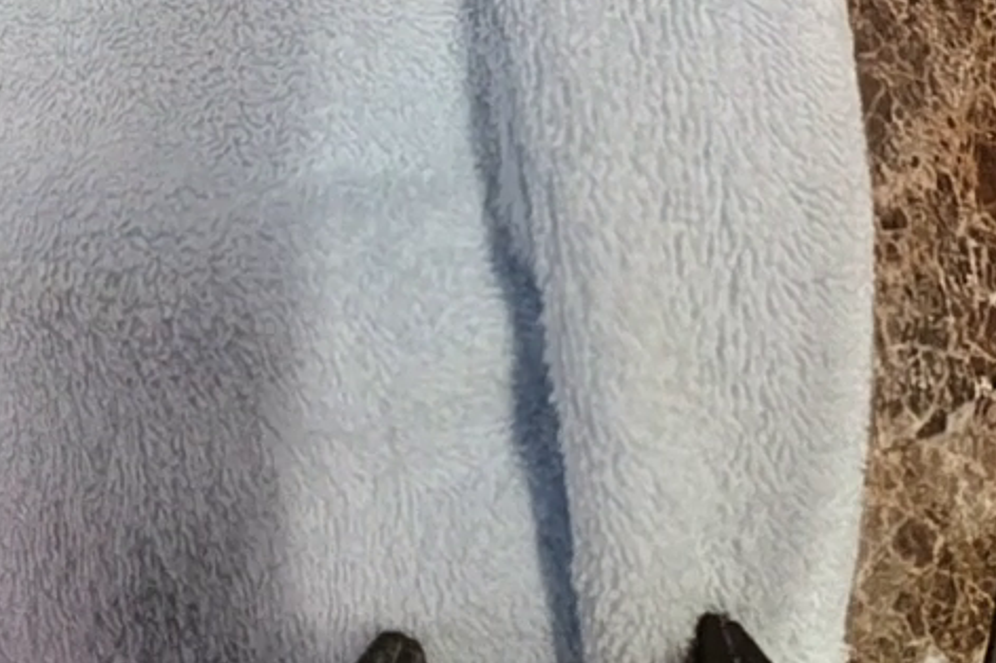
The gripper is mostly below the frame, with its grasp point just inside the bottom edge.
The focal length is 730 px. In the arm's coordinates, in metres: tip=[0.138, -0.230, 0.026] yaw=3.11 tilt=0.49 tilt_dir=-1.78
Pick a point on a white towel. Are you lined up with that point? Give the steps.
White towel: at (380, 254)
Going straight down, the gripper lands at: (559, 653)
Offset right in the picture ≈ -0.024 m
Offset up in the picture ≈ 0.057 m
Picture right, in the arm's axes = (cos(yaw), sin(yaw)) = (cos(3.11), sin(3.11)) = (-1.000, 0.032)
Picture up, in the arm's axes = (-sin(yaw), cos(yaw)) = (-0.032, -1.000)
Move = offset right × picture right + offset up × picture up = -0.024 × (-1.000, 0.032) + 0.057 × (-0.032, -1.000) = (0.022, -0.058) m
Goal = tip + move = (0.138, -0.230) + (0.022, -0.058) = (0.160, -0.288) m
Length of the move = √(0.022² + (-0.058)²) = 0.062 m
Lined up (within 0.02 m)? 0.062 ≥ 0.02, so no
